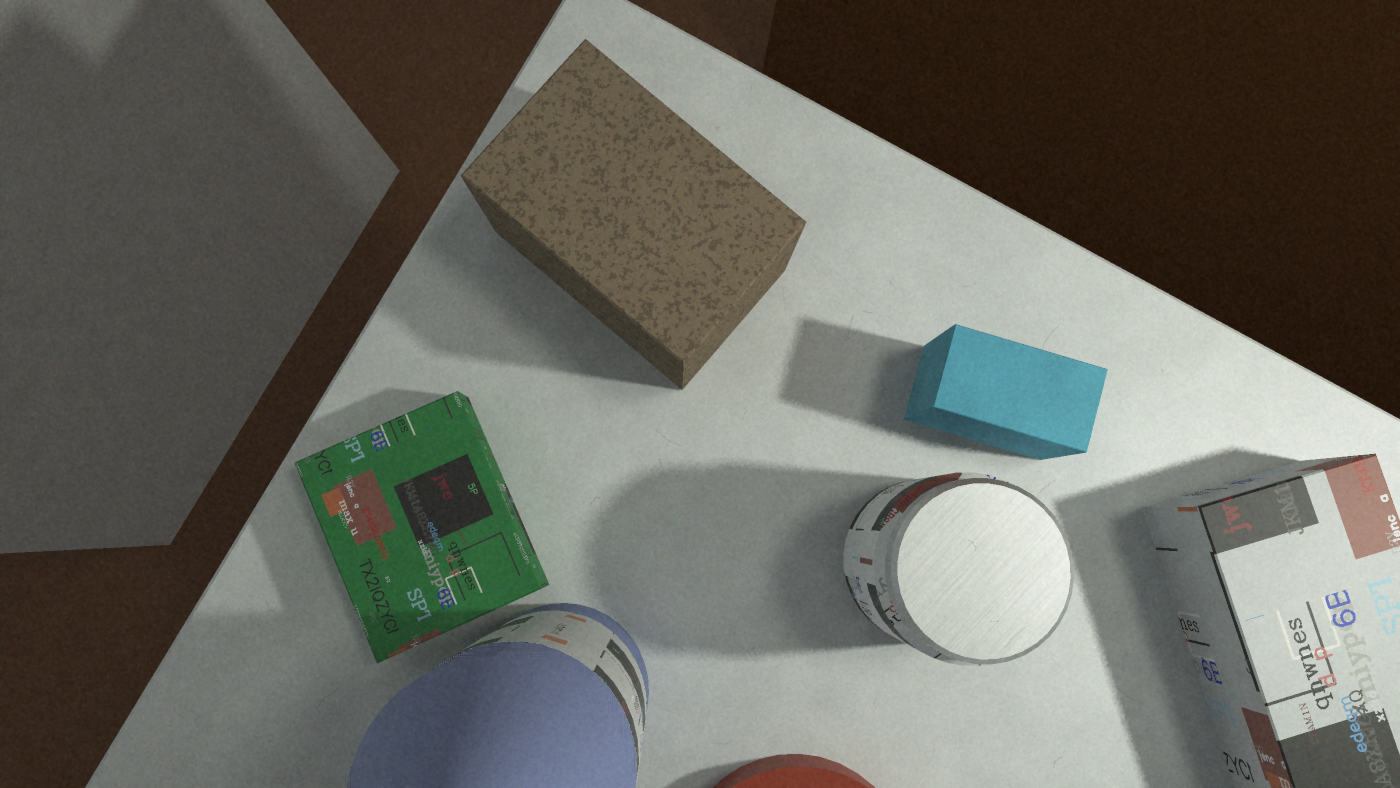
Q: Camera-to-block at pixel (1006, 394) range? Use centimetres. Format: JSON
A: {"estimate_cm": 43.4}
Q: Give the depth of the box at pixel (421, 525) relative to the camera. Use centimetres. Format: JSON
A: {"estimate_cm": 45.1}
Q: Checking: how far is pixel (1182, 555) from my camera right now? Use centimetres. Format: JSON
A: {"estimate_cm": 45.9}
